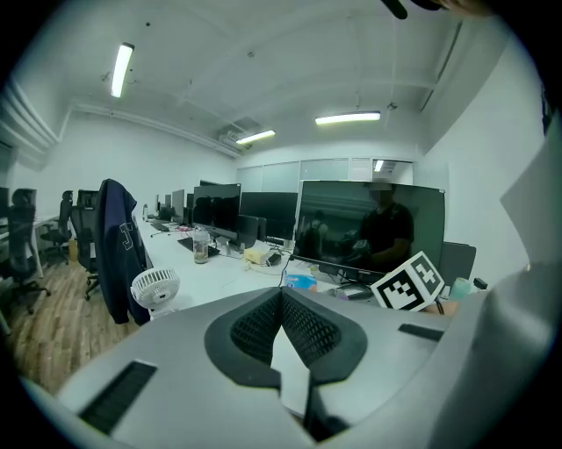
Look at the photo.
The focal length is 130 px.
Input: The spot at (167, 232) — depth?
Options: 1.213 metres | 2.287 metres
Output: 1.213 metres
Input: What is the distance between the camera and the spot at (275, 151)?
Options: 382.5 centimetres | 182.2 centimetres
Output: 382.5 centimetres
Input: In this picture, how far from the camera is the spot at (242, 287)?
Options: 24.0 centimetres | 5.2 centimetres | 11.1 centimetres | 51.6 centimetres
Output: 51.6 centimetres
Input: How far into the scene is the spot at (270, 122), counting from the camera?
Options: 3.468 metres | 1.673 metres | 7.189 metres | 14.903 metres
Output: 3.468 metres
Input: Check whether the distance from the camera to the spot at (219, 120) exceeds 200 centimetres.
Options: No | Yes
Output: Yes
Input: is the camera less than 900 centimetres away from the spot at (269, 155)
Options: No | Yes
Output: Yes
